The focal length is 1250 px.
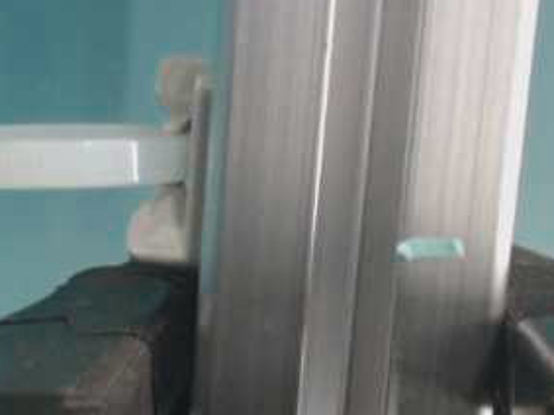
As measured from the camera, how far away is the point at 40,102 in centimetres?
32.5

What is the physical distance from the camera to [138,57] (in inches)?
12.66

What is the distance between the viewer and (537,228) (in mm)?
329

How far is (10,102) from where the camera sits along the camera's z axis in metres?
0.33

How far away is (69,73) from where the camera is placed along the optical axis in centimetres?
32.4

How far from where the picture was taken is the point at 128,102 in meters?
0.32

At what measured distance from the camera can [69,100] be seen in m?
0.33
